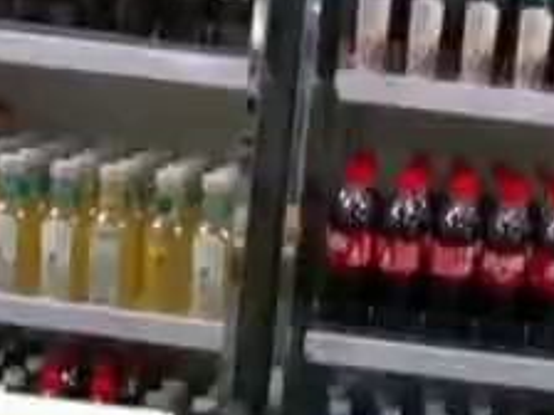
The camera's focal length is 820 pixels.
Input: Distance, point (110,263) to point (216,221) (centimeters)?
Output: From point (110,263) to point (216,221) it is 15.7 cm.
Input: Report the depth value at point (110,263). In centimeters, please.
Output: In this image, the depth of point (110,263) is roughly 117.2 cm.
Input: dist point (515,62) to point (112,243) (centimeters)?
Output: In the real scene, point (515,62) and point (112,243) are separated by 60.6 cm, point to point.
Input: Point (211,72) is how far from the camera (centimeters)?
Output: The distance between the lens and point (211,72) is 112.9 cm.
